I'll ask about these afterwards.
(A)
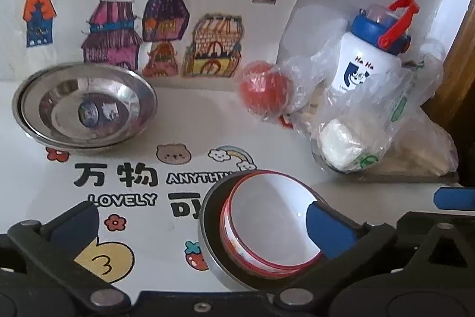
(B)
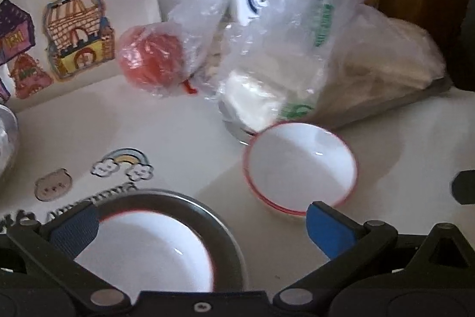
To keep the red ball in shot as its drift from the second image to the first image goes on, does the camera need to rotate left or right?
right
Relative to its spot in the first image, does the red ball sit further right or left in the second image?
left
